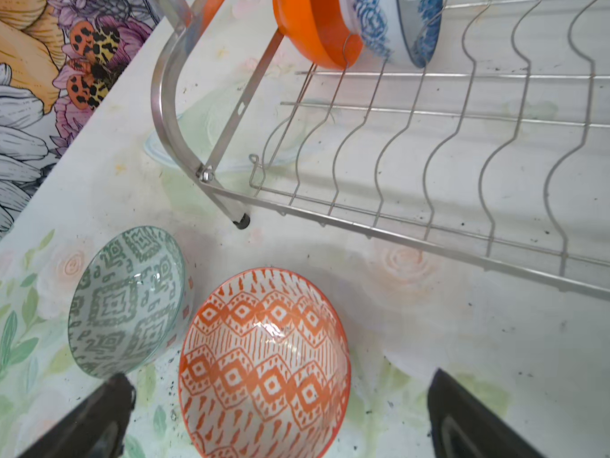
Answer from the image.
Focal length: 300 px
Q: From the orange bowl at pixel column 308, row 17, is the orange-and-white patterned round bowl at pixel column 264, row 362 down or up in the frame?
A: down
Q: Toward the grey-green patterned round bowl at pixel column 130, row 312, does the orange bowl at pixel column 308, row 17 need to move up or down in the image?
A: down
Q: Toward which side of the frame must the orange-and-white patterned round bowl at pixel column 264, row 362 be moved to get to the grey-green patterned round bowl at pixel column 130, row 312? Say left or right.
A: left
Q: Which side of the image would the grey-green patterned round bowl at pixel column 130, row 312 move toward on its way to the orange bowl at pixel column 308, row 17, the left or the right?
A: right
